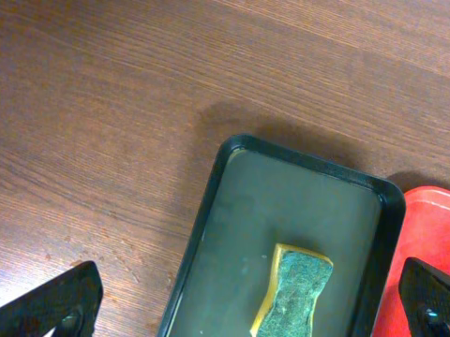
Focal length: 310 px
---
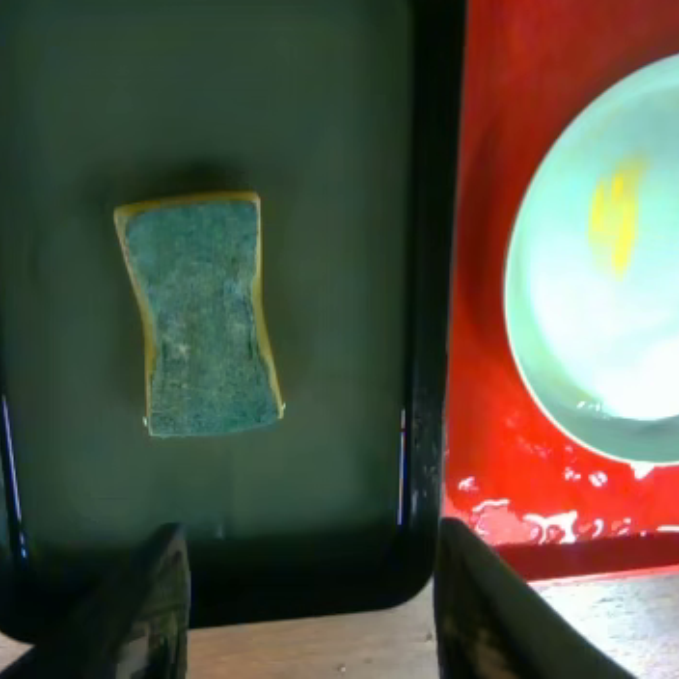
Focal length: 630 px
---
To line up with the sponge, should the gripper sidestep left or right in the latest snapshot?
left
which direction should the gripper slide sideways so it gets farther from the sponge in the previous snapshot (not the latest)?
left
